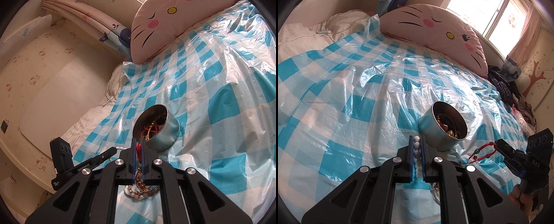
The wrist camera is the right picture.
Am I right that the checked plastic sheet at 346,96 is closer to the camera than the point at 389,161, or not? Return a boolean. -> false
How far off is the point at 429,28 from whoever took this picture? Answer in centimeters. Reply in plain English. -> Along the camera's viewing axis, the point at 429,28 is 61.0 cm out.
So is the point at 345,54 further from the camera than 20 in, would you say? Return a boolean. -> false
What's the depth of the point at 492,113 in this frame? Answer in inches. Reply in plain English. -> The estimated depth of the point at 492,113 from the camera is 16.6 in.
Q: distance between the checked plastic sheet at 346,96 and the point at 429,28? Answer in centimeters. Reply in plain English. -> Measured point to point, the checked plastic sheet at 346,96 and the point at 429,28 are 78.2 cm apart.
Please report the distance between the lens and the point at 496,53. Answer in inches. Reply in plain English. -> Looking through the camera, the point at 496,53 is about 35.2 in away.
